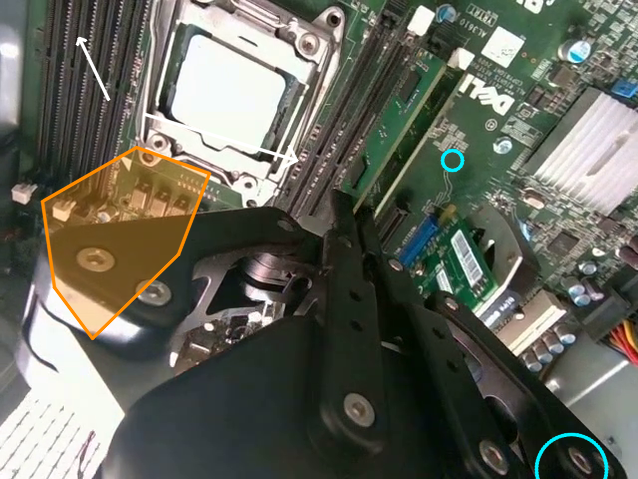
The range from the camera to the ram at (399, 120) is 159 millimetres.
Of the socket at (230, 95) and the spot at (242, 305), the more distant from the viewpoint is the socket at (230, 95).
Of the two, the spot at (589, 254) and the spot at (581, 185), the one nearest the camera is the spot at (581, 185).
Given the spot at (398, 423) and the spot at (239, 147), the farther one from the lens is the spot at (239, 147).
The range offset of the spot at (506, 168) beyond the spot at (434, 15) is 45 millimetres.
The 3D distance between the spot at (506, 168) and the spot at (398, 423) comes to 151 millimetres.
